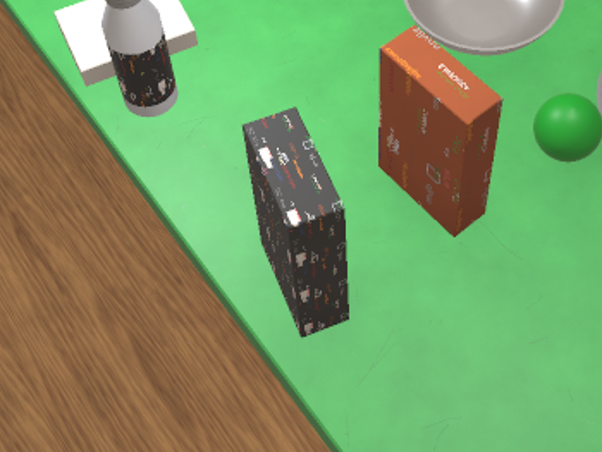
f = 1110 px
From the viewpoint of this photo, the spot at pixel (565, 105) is 878 millimeters away.
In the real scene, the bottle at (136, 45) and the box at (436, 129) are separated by 254 millimeters, point to point.
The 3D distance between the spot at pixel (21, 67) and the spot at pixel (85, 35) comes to 860 millimeters.
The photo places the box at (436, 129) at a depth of 797 millimeters.
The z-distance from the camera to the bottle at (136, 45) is 883 millimeters.
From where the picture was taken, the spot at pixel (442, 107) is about 767 millimeters away.
